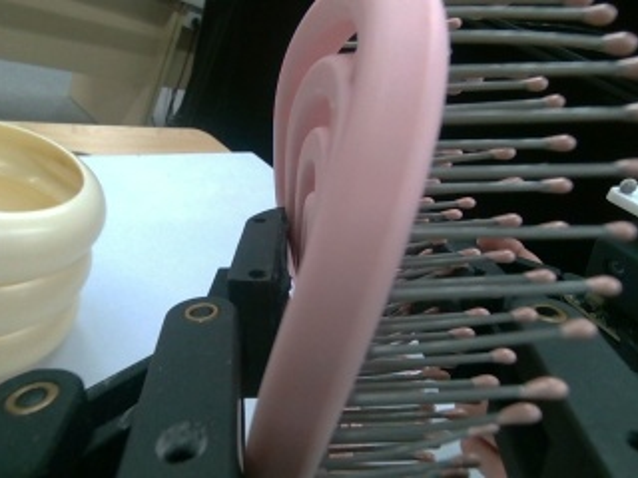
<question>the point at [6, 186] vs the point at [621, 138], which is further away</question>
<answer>the point at [621, 138]</answer>
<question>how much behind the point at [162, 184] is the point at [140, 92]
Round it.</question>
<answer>about 1.32 metres</answer>
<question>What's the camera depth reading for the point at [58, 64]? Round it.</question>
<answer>about 1.44 metres</answer>
